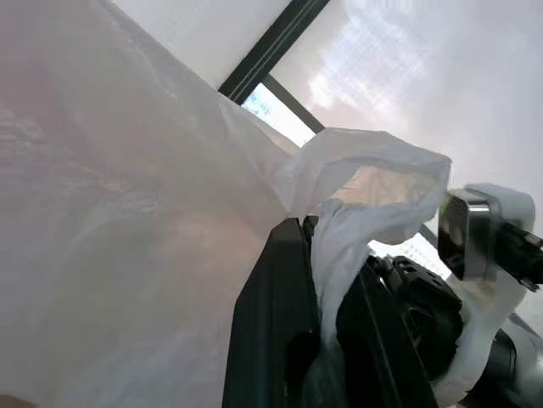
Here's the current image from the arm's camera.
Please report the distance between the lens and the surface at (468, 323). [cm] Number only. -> 15.0
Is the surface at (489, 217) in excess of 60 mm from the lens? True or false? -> true
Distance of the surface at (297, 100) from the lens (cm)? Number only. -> 82.0
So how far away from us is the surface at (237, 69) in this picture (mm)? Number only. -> 770
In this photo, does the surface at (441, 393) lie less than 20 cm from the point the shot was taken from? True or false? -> true
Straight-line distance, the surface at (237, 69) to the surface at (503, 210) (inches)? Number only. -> 28.7
